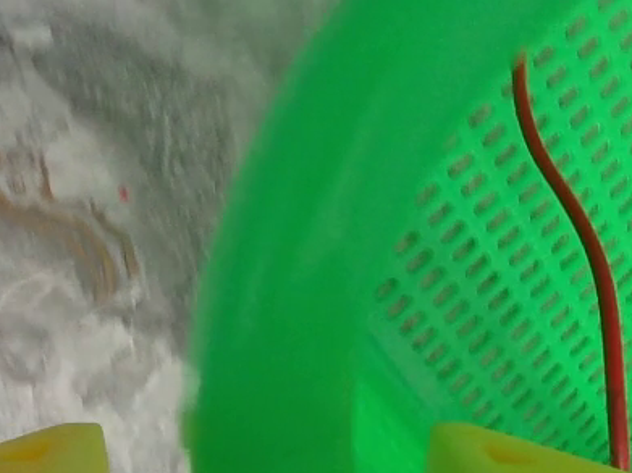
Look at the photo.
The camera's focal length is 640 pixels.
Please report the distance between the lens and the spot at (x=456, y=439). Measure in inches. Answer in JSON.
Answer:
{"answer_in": 3.4}
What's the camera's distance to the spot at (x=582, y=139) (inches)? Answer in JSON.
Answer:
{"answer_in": 7.0}
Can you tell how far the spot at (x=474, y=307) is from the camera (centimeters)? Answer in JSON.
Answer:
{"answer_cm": 17.9}
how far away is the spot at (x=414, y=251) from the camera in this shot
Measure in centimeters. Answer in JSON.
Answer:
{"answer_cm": 16.7}
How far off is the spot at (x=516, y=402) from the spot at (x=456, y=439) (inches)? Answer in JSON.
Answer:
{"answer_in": 4.6}
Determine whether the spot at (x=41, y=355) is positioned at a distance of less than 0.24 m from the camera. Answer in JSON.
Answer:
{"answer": true}
